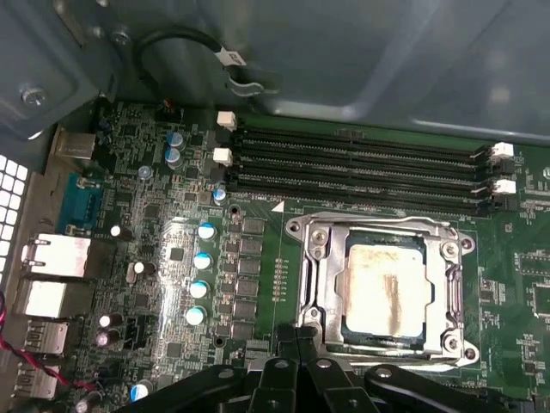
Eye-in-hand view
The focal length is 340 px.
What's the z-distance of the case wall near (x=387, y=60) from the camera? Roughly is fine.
146 mm.
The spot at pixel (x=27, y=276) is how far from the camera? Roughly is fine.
142 mm.
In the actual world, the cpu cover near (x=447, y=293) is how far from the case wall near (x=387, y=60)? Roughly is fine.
117 mm.
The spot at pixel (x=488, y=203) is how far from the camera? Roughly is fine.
176 mm.
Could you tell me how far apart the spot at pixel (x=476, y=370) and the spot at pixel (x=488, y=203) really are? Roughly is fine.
85 mm.
